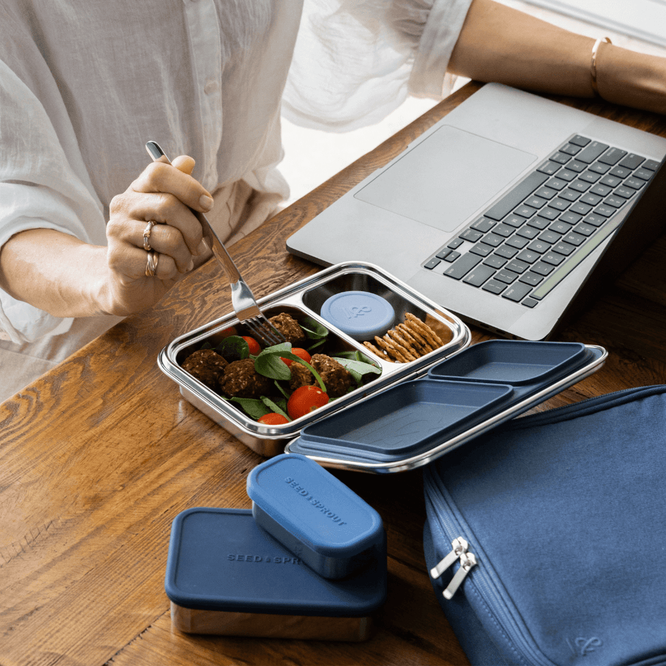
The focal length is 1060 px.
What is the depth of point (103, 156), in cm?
104.6
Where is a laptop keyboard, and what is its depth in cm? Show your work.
Location: (547, 222)
Endpoints: (461, 280), (640, 157)
Span in the image = √((640 − 461)² + (280 − 157)²) = 217 px
True span ≈ 19.8 cm
Distance from the camera = focal length × true span ÷ span in the image = 1060 × 19.8 ÷ 217 = 96.7 cm
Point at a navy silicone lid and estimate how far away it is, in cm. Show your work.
Location: (256, 572)
Endpoints: (168, 551), (382, 601)
Span in the image = √((382 − 168)² + (601 − 551)²) = 220 px
True span ≈ 13.3 cm
Distance from the camera = focal length × true span ÷ span in the image = 1060 × 13.3 ÷ 220 = 64.1 cm
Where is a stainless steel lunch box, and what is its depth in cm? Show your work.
Location: (309, 307)
Endpoints: (182, 392), (440, 307)
Span in the image = √((440 − 182)² + (392 − 307)²) = 272 px
True span ≈ 21.3 cm
Distance from the camera = focal length × true span ÷ span in the image = 1060 × 21.3 ÷ 272 = 83.0 cm
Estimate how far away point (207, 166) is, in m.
1.157
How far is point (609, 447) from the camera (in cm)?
67.2
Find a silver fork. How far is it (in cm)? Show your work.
Location: (231, 271)
Endpoints: (151, 141), (272, 343)
Span in the image = √((272 − 151)² + (343 − 141)²) = 235 px
True span ≈ 18.4 cm
Distance from the camera = focal length × true span ÷ span in the image = 1060 × 18.4 ÷ 235 = 83.0 cm
